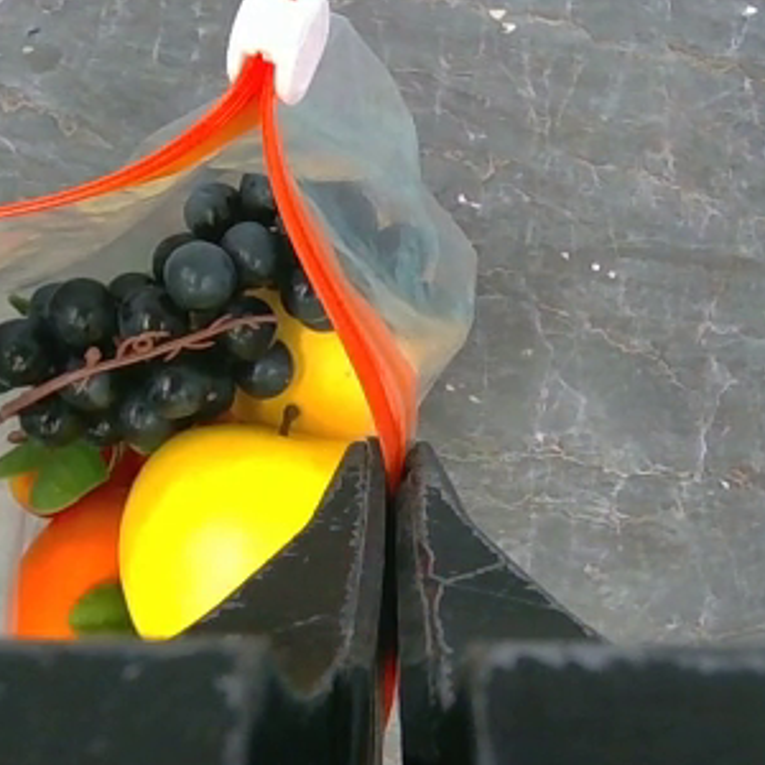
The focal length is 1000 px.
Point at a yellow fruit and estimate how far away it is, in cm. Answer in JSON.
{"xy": [220, 498], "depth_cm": 25.9}
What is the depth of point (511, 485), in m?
0.39
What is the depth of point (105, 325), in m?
0.26
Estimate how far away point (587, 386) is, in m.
0.40
